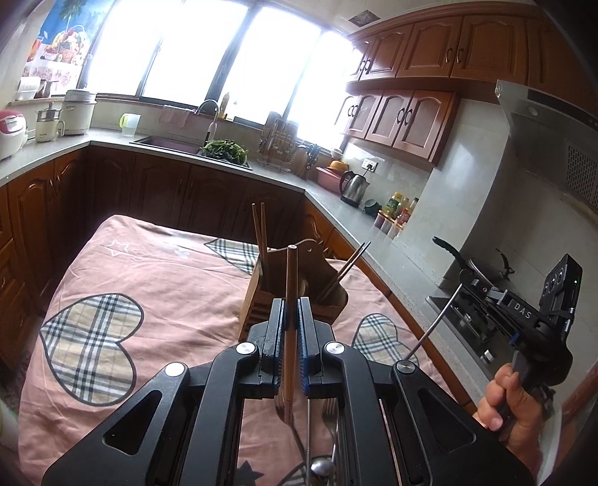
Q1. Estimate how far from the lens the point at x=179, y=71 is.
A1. about 1.374m

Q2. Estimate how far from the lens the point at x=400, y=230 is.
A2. about 1.127m

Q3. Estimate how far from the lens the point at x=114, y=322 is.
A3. about 0.272m

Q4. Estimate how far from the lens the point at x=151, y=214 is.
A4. about 1.240m

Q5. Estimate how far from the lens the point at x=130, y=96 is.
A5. about 1.301m

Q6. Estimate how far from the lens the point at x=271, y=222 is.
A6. about 1.483m

